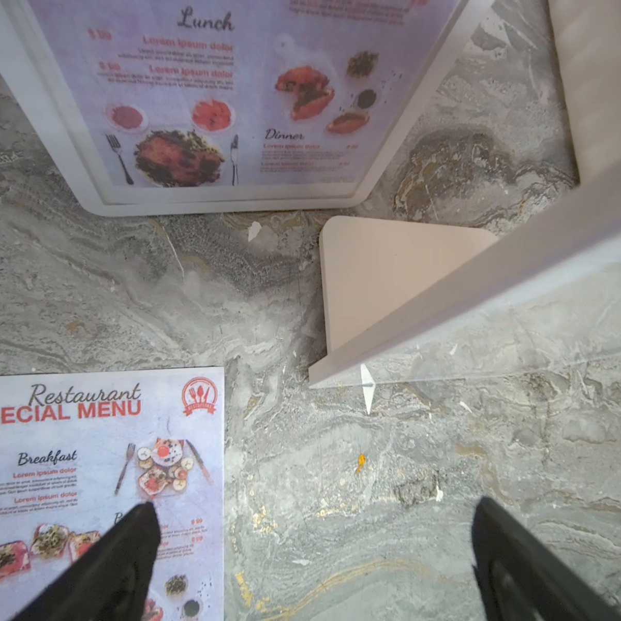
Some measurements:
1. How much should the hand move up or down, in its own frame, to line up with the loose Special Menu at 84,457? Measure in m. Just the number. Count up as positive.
-0.064
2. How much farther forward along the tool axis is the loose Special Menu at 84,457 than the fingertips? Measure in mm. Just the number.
77
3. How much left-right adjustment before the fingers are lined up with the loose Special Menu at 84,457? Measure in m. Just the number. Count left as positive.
0.127
